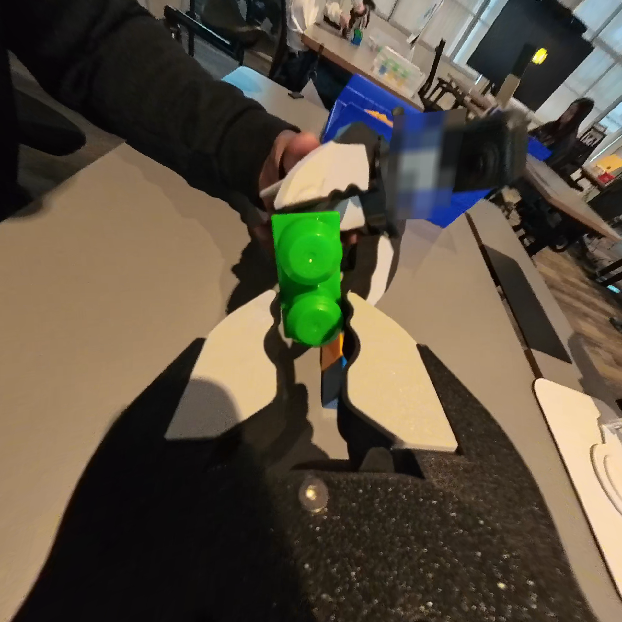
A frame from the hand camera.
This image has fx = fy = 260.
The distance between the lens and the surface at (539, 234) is 2.31 m.
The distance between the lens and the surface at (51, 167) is 0.36 m.
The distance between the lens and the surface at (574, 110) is 2.56 m.
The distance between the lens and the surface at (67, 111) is 0.71 m.
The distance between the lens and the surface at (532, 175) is 1.94 m.
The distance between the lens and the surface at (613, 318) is 2.94 m.
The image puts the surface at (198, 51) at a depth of 2.39 m.
